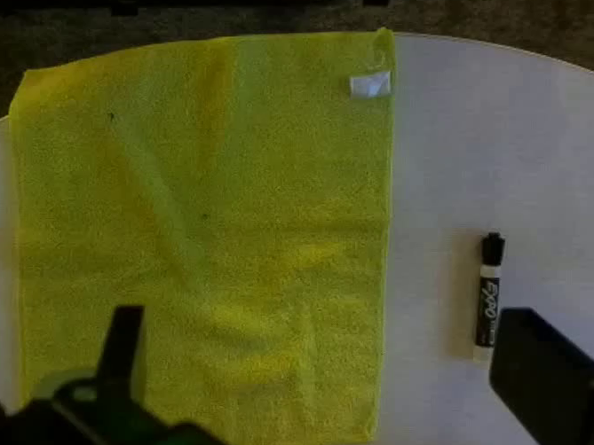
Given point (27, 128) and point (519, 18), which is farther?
point (519, 18)

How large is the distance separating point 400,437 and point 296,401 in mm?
112

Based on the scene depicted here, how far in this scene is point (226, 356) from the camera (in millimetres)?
561

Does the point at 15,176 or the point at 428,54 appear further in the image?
the point at 428,54

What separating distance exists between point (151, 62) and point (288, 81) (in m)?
0.11

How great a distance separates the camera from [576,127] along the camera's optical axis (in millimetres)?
613

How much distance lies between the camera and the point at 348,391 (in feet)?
1.96

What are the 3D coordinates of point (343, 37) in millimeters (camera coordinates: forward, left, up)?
(545, -36, 150)

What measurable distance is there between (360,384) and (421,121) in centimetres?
23.8

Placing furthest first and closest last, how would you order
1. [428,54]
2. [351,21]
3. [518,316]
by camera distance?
[351,21] → [428,54] → [518,316]

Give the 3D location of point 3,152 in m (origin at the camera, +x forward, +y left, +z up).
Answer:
(0.483, 0.229, 0.055)

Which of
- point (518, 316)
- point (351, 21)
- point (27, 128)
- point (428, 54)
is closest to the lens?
point (518, 316)

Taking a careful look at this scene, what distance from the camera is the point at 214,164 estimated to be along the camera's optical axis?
527 millimetres

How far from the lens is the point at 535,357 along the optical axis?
5.88 inches

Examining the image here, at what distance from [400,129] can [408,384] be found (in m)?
0.23

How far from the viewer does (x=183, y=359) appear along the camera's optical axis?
0.55 metres

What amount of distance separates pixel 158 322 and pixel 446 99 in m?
0.31

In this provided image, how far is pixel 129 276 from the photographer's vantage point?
0.52 meters

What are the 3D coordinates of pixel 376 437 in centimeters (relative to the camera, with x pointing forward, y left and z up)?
(61.6, -7.2, -20.0)

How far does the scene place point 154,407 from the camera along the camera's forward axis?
21.69 inches

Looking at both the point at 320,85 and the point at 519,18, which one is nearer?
the point at 320,85

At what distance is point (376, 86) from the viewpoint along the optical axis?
558 mm

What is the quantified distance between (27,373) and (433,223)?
371mm
